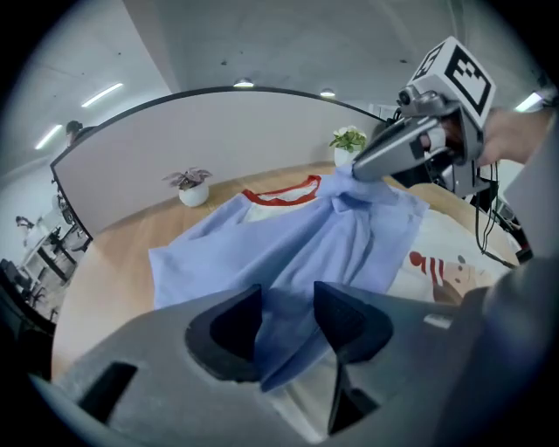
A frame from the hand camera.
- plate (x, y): Plate not found
